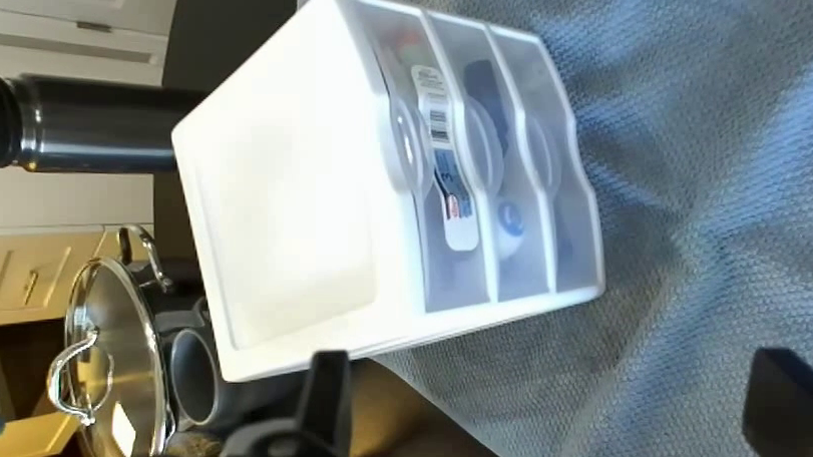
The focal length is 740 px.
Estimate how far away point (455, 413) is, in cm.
54.1
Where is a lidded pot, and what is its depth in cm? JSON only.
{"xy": [116, 361], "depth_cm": 76.4}
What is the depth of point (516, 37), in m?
0.45
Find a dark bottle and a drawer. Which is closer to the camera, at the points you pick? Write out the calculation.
Dark bottle: pixel (91, 123), depth ≈ 62.2 cm
Drawer: pixel (428, 151), depth ≈ 37.2 cm
Comparison: 37.2 < 62.2
Closer: drawer
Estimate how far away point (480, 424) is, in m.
0.52
